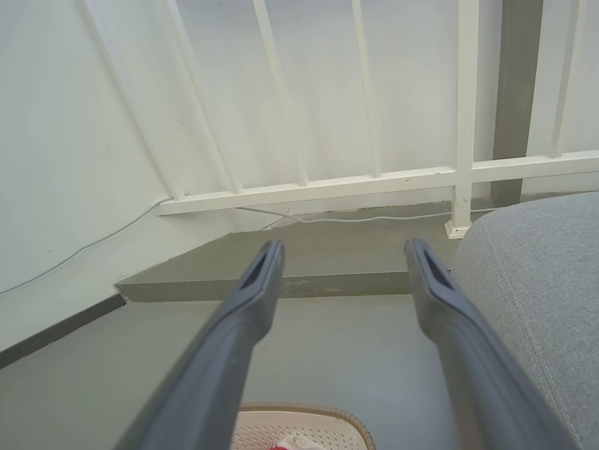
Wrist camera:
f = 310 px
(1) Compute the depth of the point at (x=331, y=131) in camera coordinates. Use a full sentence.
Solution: The estimated depth of the point at (x=331, y=131) from the camera is 0.896m.
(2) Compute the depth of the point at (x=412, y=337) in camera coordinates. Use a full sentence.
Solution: The estimated depth of the point at (x=412, y=337) from the camera is 0.603m.
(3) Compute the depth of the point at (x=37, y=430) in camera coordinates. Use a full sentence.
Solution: The estimated depth of the point at (x=37, y=430) from the camera is 0.651m.
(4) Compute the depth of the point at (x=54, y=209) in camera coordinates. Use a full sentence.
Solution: The estimated depth of the point at (x=54, y=209) from the camera is 0.800m.
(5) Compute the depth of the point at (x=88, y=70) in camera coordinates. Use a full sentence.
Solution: The estimated depth of the point at (x=88, y=70) from the camera is 0.742m.
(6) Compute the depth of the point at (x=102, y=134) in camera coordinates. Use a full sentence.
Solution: The estimated depth of the point at (x=102, y=134) from the camera is 0.798m.
